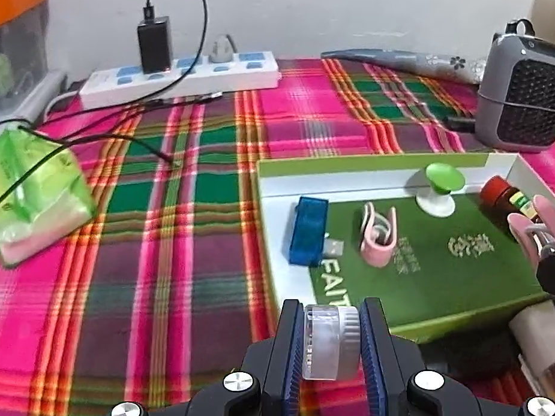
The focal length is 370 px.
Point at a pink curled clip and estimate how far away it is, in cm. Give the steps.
Pixel: (380, 232)
Edge pixels: (360, 232), (397, 237)
Size in pixels = sqrt((397 - 360)^2 + (237 - 232)^2) = 37 px
True size ≈ 2.6 cm
Depth = focal length * true size / size in pixels = 370 * 2.6 / 37 = 26.0 cm
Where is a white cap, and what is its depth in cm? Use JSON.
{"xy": [333, 332], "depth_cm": 10.8}
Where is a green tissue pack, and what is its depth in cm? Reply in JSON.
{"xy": [50, 203], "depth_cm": 20.9}
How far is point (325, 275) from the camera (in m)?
0.236
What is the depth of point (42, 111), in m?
0.380
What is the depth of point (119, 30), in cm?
51.1
